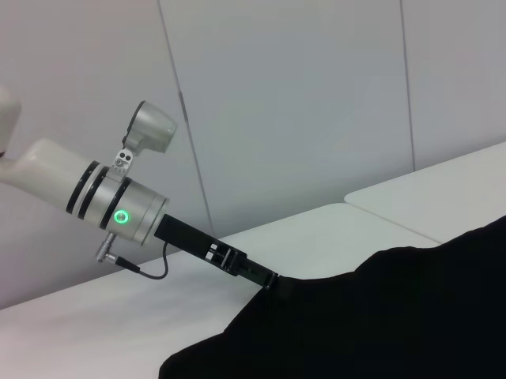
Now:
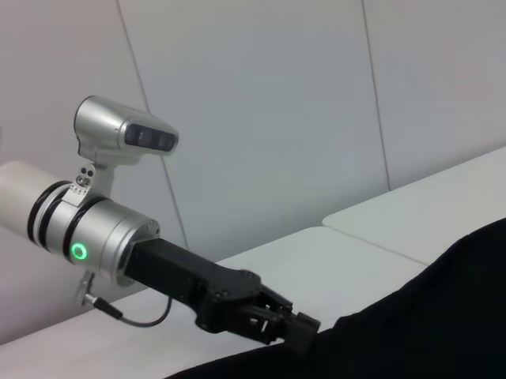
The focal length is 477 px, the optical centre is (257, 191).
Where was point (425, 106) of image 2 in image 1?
[457, 87]
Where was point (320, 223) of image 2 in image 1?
[342, 200]
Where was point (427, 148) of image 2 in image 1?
[455, 129]
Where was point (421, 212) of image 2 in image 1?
[444, 194]
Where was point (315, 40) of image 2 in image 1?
[348, 13]
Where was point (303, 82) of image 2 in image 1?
[333, 56]
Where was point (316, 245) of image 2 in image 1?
[336, 222]
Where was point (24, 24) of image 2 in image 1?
out of view
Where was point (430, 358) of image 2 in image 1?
[445, 337]
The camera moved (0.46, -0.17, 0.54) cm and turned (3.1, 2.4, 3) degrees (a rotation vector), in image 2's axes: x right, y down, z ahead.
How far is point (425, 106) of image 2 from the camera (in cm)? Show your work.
Match in image 1: (457, 87)
Lens distortion: small
With the camera's turn undone = (457, 87) rotated by (-3.1, -2.4, -3) degrees = (427, 106)
Disparity in x = 427 - 425 = 2 px, too small to triangulate
Depth by eye: about 89.0 cm
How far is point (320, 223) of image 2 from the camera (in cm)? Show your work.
Match in image 1: (342, 200)
Lens distortion: small
With the camera's turn undone = (342, 200) rotated by (-3.1, -2.4, -3) degrees = (323, 222)
Disparity in x = 323 - 320 = 3 px, too small to triangulate
Depth by eye: about 86.4 cm
